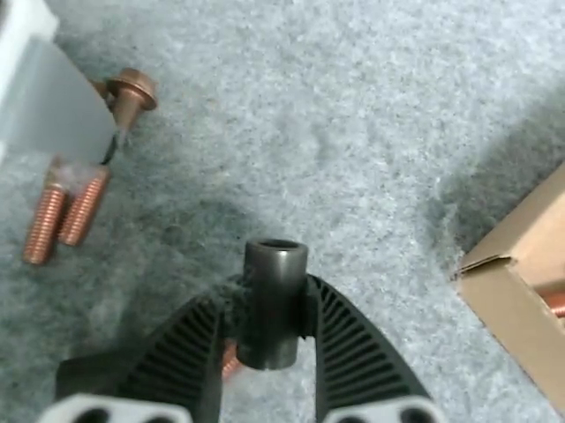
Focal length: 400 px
How far is the point at column 499, row 98 from where the picture was taken in inches?
Answer:
8.3
distance camera the point at column 419, row 202
Give it in inches.
Answer:
7.1
The point at column 218, row 345 is how far from the camera in inches?
Answer:
3.9
Based on this photo, what's the distance between the point at column 119, row 351 and the point at column 499, row 98 in inches?
Answer:
8.3
What's the camera's distance to the point at column 137, row 409 in inches?
Answer:
2.8
Can you tell me whether the point at column 119, row 351 or the point at column 410, row 107 is closer to the camera?
Answer:
point at column 119, row 351
the depth at the point at column 350, row 23 in inches?
Answer:
8.1
I'd like to know the distance between the point at column 350, row 23 and the point at column 419, row 202. Give it in inches.
Answer:
4.0
